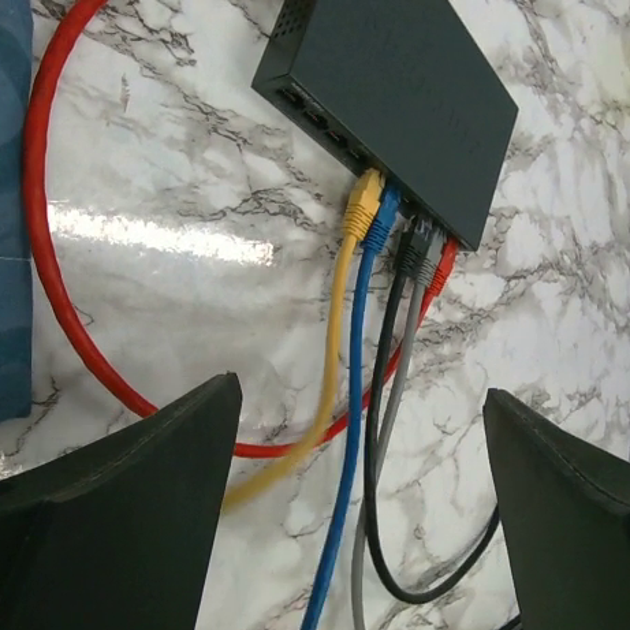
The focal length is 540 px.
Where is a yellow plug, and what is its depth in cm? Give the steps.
Pixel: (365, 201)
Endpoints: (347, 236), (379, 172)
Size in pixels = sqrt((379 - 347)^2 + (236 - 172)^2) = 72 px
Real size: about 3.6 cm
Distance from the camera = focal length * real size / size in pixels = 540 * 3.6 / 72 = 27.0 cm
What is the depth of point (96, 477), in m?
0.082
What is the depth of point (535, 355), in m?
0.459
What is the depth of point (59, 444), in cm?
18.1
